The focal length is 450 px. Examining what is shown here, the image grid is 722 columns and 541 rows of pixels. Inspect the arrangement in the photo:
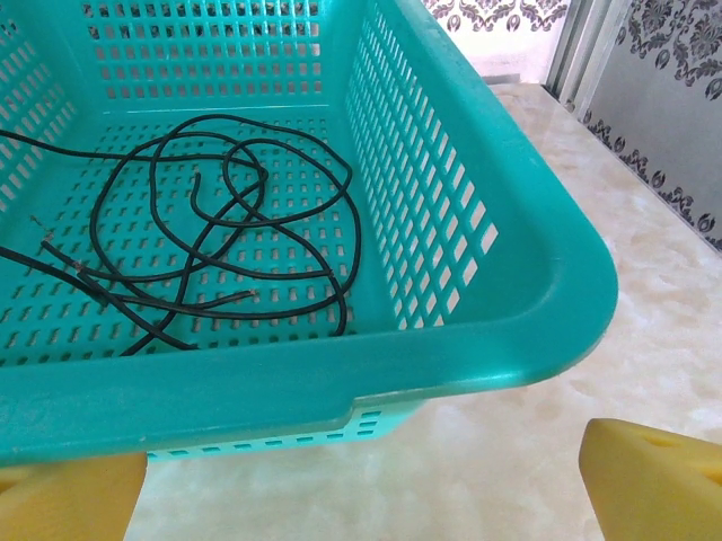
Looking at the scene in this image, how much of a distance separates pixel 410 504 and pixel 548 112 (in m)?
0.35

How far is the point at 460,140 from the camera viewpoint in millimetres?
149

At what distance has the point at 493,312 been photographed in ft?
0.38

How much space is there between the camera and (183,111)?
34.7 centimetres

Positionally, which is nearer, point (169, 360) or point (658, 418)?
point (169, 360)

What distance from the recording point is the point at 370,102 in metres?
0.27

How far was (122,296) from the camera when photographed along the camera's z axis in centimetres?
19.7

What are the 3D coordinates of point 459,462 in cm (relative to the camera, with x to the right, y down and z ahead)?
(3.8, 7.2, 16.9)

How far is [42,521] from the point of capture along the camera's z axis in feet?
0.21

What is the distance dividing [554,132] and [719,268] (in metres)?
0.17

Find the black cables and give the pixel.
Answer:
[226,225]

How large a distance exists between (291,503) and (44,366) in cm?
11.1

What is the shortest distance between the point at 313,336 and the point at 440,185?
0.09 metres

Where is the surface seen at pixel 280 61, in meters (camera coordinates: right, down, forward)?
(-0.062, -0.164, 0.338)

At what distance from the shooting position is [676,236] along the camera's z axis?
0.889 ft

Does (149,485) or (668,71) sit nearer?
(149,485)

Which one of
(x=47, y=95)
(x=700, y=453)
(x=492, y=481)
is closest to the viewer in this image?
(x=700, y=453)

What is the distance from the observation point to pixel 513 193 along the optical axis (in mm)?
117
